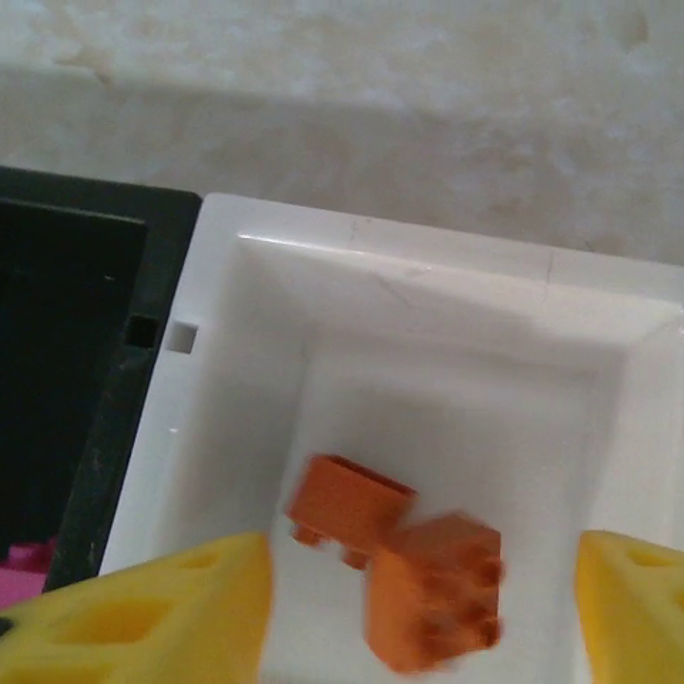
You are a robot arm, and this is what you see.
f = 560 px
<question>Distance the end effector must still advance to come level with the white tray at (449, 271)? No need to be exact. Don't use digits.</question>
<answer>fifty-three millimetres</answer>
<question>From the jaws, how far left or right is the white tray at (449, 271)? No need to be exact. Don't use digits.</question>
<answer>six millimetres to the right</answer>
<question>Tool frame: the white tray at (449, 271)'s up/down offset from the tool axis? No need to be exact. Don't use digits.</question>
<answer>thirty-three millimetres up</answer>
